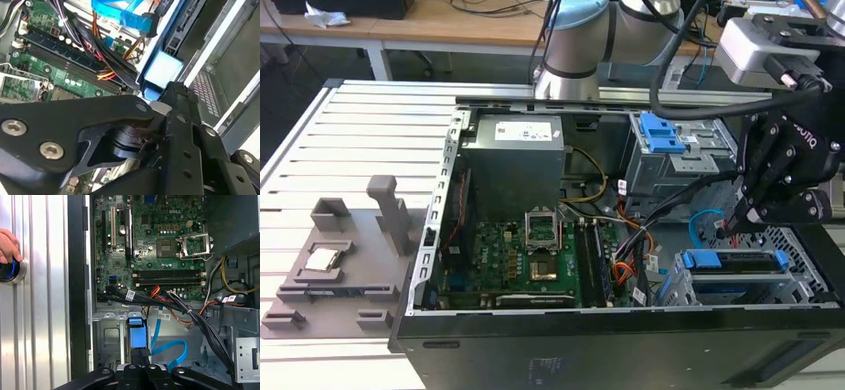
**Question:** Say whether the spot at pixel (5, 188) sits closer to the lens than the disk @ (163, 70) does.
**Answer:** Yes.

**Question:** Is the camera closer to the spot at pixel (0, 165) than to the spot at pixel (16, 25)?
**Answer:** Yes.

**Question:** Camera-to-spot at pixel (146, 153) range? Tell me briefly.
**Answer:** It's about 10.9 centimeters away.

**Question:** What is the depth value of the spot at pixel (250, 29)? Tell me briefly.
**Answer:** Looks like 29.4 centimeters.

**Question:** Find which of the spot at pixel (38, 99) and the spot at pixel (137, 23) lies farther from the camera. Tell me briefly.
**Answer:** That's the spot at pixel (38, 99).

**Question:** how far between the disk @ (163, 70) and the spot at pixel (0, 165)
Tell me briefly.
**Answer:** Looks like 15.6 centimeters.

